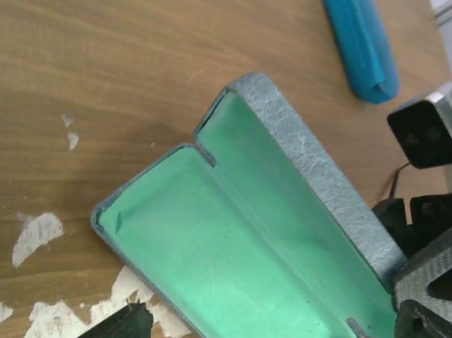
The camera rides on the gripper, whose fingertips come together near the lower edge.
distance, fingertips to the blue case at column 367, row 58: 0.338 m
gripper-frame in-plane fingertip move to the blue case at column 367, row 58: right: 0.100 m and up: 0.050 m
